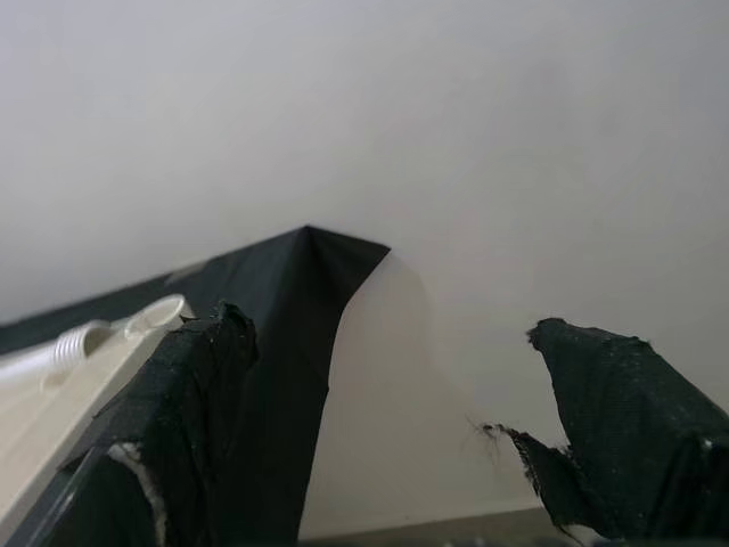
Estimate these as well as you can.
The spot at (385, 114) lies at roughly 48.2 centimeters from the camera.
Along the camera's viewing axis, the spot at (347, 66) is 46.3 centimeters out.
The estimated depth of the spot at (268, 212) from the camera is 54.0 centimeters.
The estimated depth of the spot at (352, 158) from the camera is 50.5 centimeters.
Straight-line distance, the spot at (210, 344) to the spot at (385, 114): 43.9 centimeters.
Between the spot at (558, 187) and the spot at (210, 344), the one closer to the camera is the spot at (210, 344).
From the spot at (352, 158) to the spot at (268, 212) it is 11.8 centimeters.
